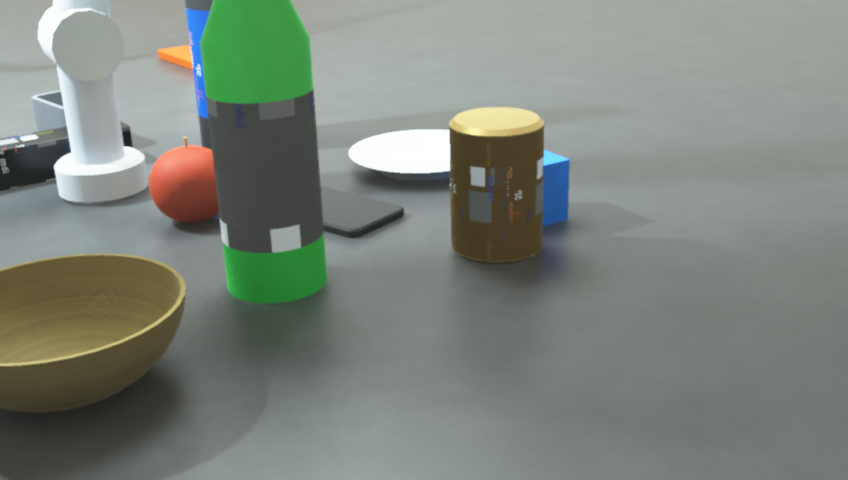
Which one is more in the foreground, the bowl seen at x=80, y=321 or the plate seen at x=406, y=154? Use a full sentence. Between the plate seen at x=406, y=154 and the bowl seen at x=80, y=321, the nearer to the camera turns out to be the bowl.
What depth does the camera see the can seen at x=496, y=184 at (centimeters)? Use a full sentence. Judging by eye, the can seen at x=496, y=184 is 75.3 cm from the camera.
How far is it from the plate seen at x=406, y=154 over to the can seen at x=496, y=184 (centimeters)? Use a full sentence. The actual distance between the plate seen at x=406, y=154 and the can seen at x=496, y=184 is close to 30.9 cm.
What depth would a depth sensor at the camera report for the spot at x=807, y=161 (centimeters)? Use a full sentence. The estimated depth of the spot at x=807, y=161 from the camera is 100.1 cm.
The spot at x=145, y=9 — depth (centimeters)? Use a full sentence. Relative to the camera, the spot at x=145, y=9 sits at a depth of 207.3 cm.
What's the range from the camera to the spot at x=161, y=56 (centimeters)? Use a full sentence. The estimated depth of the spot at x=161, y=56 from the camera is 157.1 cm.
